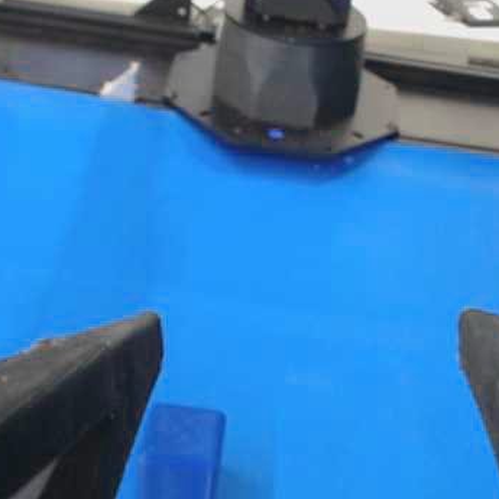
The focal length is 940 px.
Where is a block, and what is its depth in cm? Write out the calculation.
Location: (180, 462)
Edge pixels: (142, 457), (219, 465)
Apparent size = √((219 − 142)² + (465 − 457)²) = 77 px
True size ≈ 3.6 cm
Depth = focal length × true size ÷ apparent size = 940 × 3.6 ÷ 77 = 43.9 cm
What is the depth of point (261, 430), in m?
0.527
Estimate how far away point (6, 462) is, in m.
0.097
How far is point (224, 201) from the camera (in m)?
0.695
